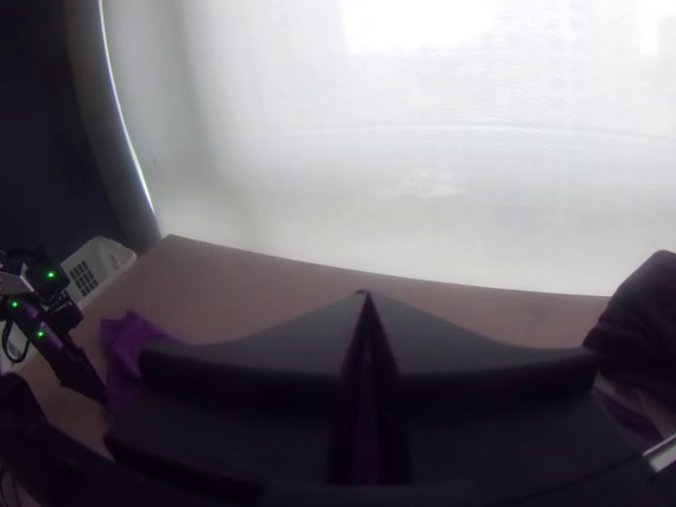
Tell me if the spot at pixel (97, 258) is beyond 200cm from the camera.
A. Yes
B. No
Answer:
B. No
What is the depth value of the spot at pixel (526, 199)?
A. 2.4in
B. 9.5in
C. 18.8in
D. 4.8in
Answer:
C. 18.8in
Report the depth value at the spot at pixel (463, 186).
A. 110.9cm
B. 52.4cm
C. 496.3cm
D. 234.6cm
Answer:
B. 52.4cm
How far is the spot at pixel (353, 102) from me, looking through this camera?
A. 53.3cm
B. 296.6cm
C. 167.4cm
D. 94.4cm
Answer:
A. 53.3cm
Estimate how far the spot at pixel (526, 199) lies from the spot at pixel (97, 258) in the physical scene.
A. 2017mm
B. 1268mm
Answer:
B. 1268mm
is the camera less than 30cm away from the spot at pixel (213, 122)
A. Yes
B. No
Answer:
B. No
